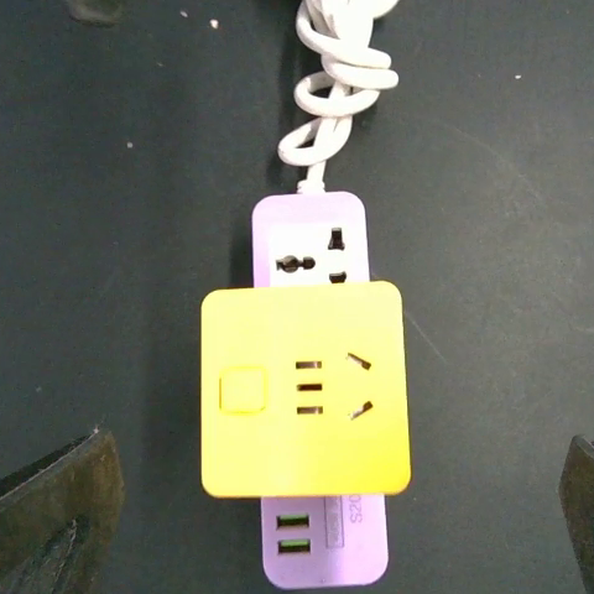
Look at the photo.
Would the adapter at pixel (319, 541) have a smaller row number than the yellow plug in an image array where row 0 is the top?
No.
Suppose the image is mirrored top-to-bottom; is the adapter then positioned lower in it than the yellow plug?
No.
